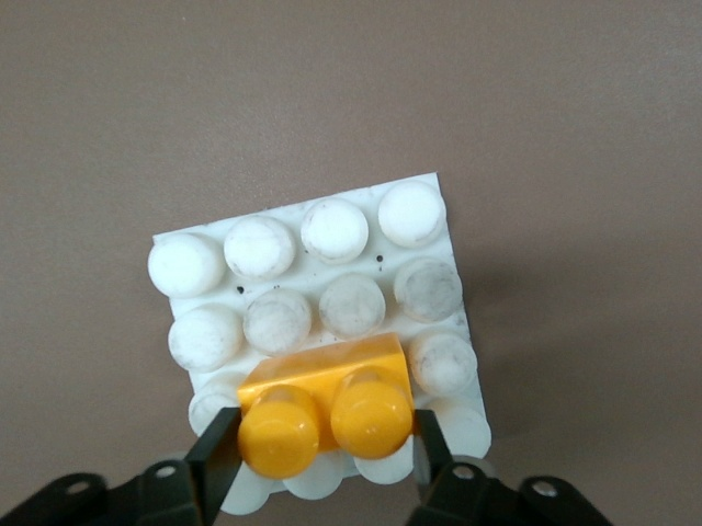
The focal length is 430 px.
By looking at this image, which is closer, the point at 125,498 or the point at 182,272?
the point at 125,498

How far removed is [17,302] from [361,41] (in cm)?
19.7

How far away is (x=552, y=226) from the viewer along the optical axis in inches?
7.47

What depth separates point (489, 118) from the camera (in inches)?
7.30

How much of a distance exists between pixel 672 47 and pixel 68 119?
10.46 inches

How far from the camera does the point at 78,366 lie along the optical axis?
7.82 inches

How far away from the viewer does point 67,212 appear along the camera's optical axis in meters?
0.191

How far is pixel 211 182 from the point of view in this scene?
0.623 feet

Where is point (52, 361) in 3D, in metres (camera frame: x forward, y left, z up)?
(0.198, 0.142, -0.044)

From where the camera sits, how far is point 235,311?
0.183m

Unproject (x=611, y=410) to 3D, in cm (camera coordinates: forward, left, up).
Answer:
(19.7, -12.0, -6.7)

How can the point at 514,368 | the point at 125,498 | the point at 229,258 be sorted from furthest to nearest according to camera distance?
the point at 514,368 > the point at 229,258 > the point at 125,498

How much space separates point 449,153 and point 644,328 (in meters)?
0.120

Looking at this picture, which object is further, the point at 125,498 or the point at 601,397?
the point at 601,397

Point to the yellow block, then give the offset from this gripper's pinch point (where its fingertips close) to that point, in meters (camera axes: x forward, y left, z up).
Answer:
(326,399), offset (-0.012, 0.000, 0.015)

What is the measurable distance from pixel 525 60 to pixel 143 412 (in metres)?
0.237

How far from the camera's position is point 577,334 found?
194mm

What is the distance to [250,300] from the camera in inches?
7.22
